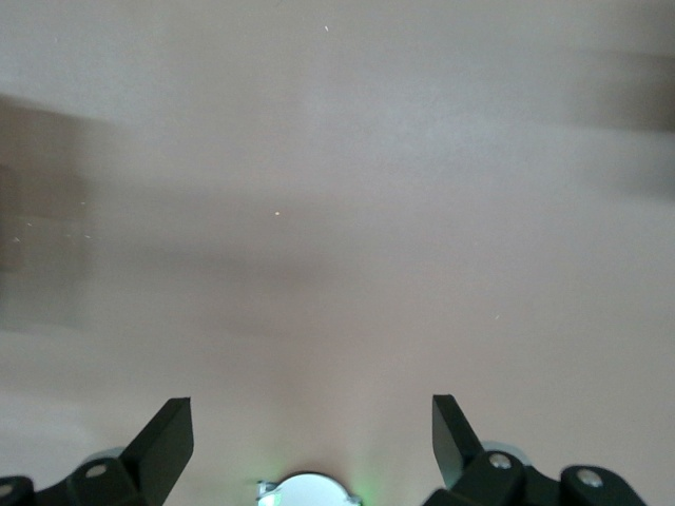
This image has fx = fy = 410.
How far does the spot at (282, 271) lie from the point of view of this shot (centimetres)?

65.6 centimetres.

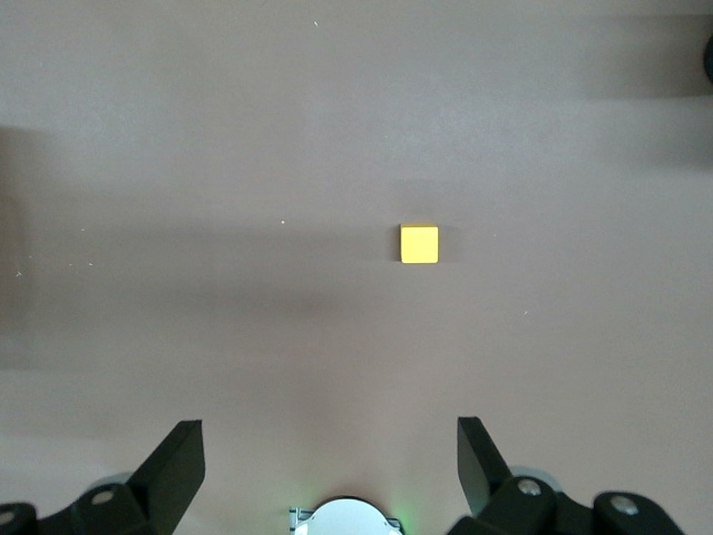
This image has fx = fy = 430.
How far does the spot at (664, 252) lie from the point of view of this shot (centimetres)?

61.4 centimetres.

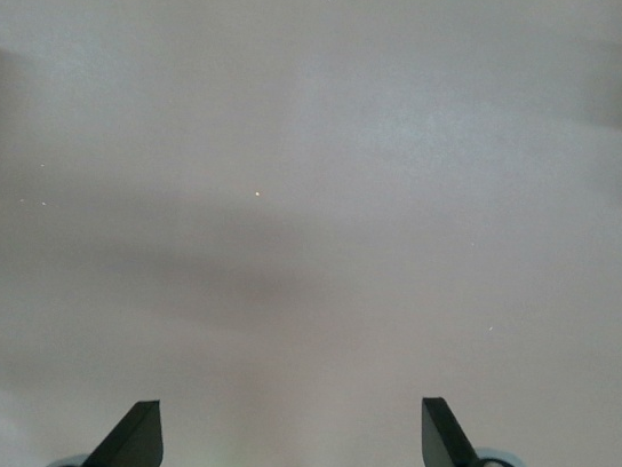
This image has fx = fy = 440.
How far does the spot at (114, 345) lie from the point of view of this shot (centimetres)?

67.8 centimetres.

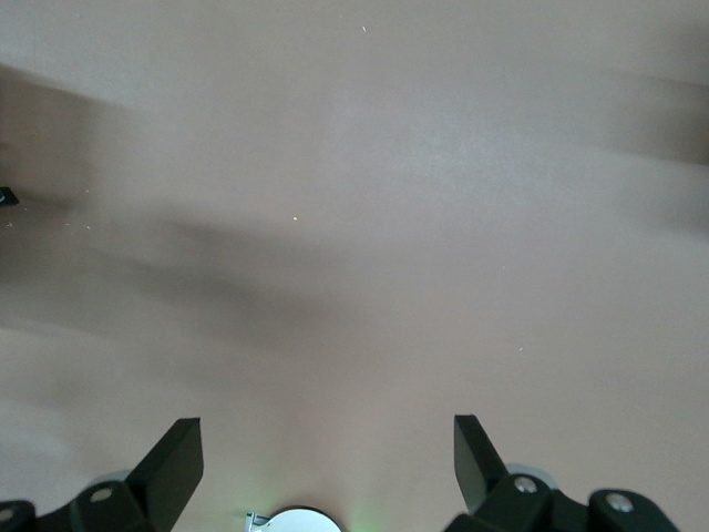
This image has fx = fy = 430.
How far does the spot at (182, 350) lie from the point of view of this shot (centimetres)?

66.8 centimetres.

